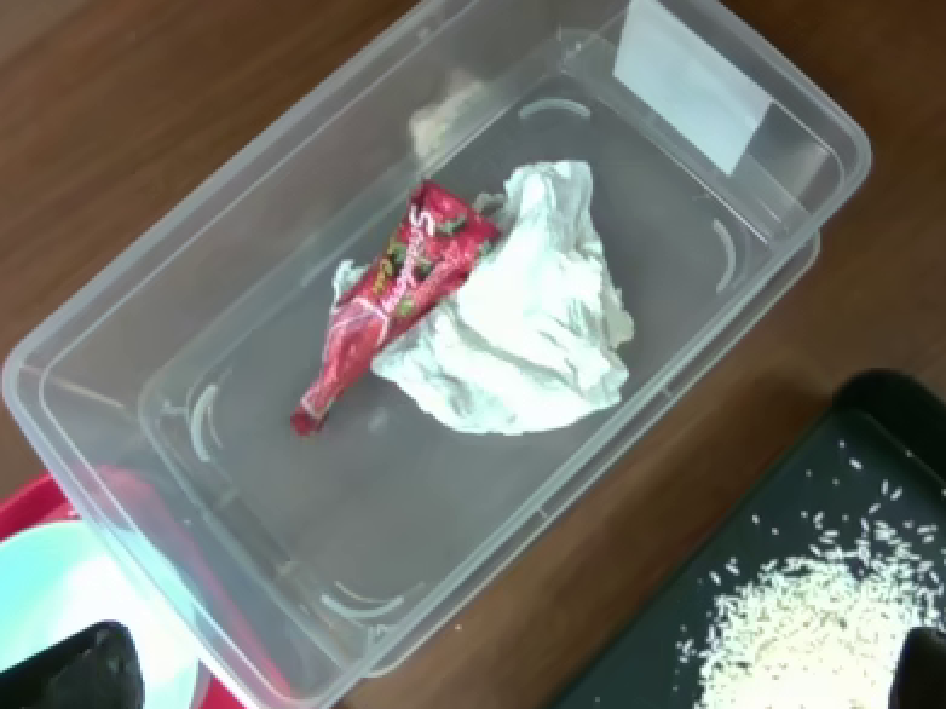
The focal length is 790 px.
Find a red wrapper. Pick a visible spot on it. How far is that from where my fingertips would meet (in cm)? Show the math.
Where the fingertips would meet: pixel (513, 664), depth ≈ 9.5 cm
Red wrapper: pixel (439, 243), depth ≈ 38.0 cm
Forward = object depth - fingertip depth = 38.0 - 9.5 = 28.5 cm
Right of the fingertips ≈ -3.6 cm
Down from the fingertips ≈ -9.9 cm
Distance = sqrt(forward^2 + right^2 + down^2) = sqrt(28.5^2 + (-3.6)^2 + (-9.9)^2) = 30.4 cm
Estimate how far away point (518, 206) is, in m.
0.375
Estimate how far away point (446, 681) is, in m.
0.366
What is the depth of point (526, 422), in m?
0.372
